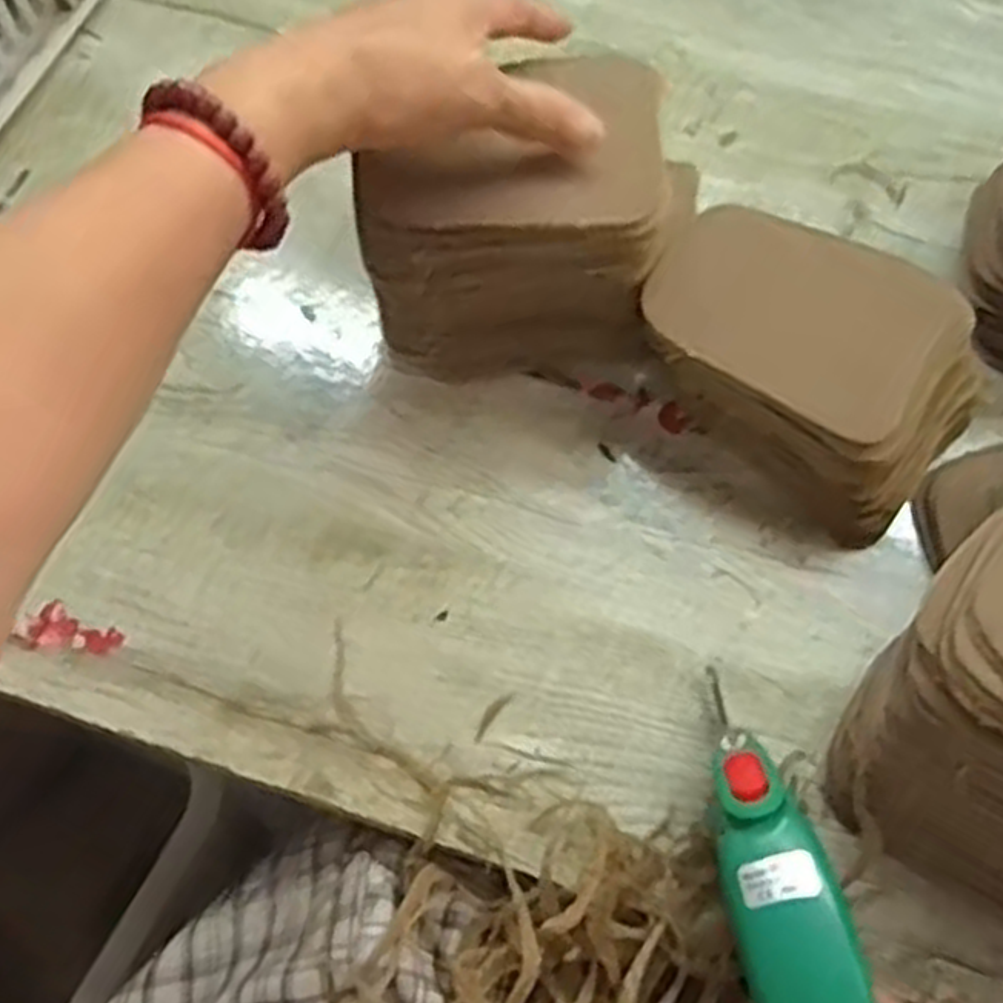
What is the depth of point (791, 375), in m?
0.47
